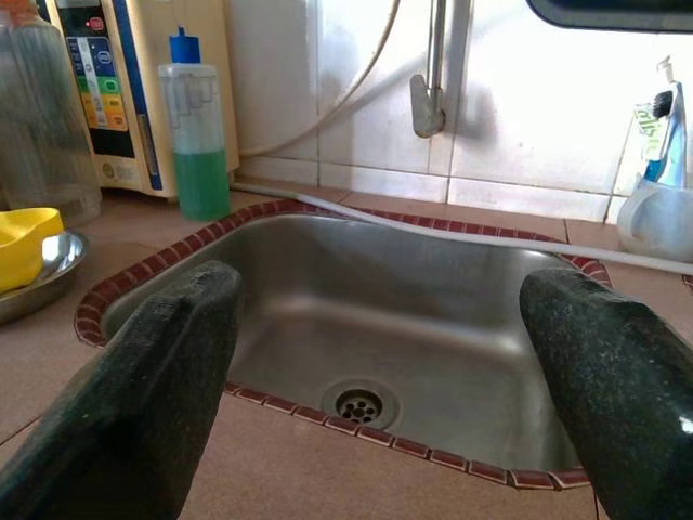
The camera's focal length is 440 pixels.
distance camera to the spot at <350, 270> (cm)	57.9
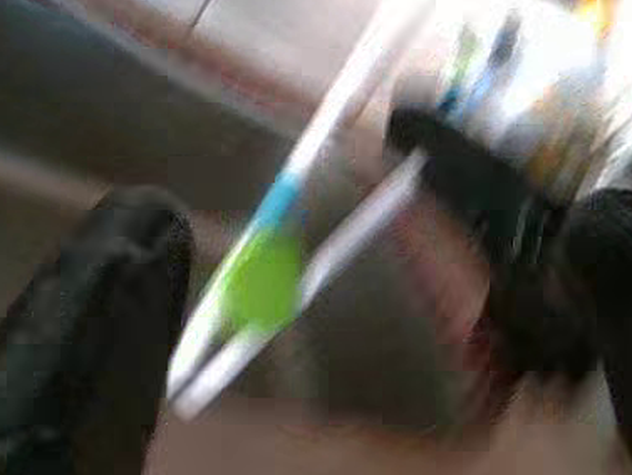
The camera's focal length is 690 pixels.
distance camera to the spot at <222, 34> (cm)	59.4
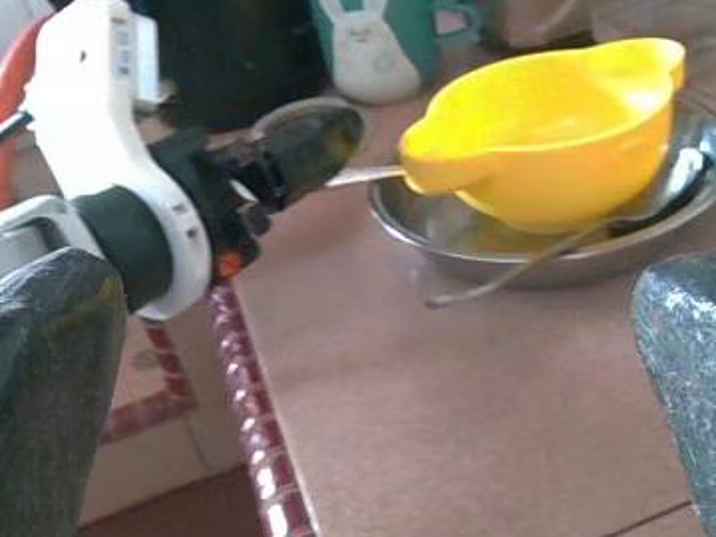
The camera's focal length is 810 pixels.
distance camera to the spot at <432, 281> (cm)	36.9
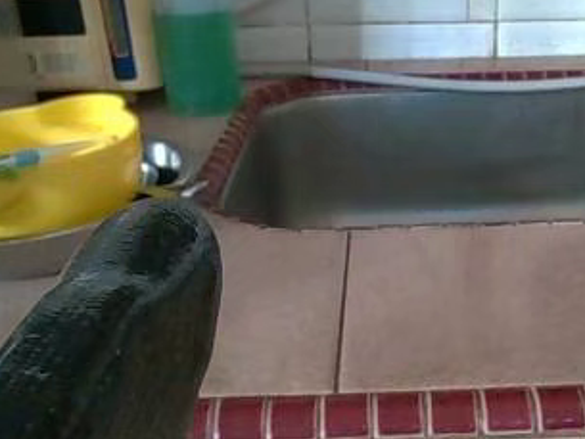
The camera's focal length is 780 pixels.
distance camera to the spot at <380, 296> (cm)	35.3
